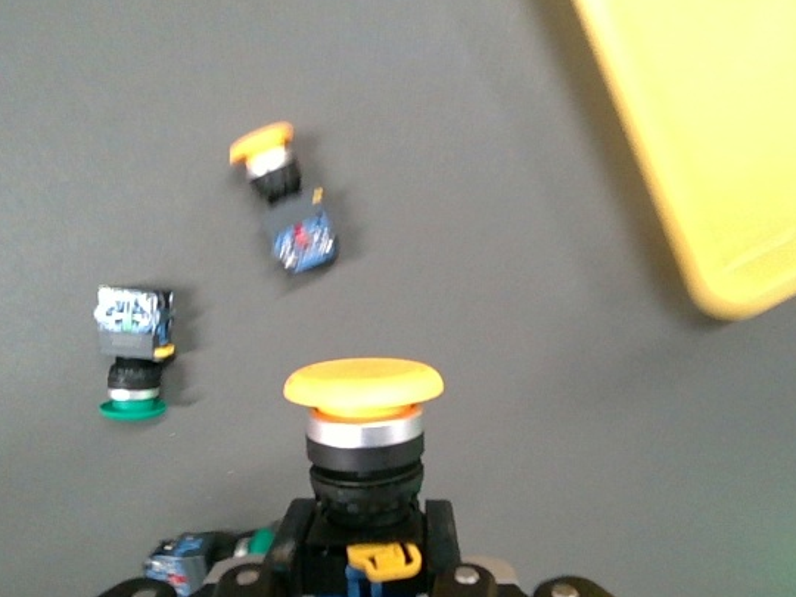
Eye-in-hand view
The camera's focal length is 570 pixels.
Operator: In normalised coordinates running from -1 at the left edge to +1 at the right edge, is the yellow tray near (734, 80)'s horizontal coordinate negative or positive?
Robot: positive
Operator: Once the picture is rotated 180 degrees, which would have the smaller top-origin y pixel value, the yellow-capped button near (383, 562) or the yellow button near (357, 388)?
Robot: the yellow-capped button
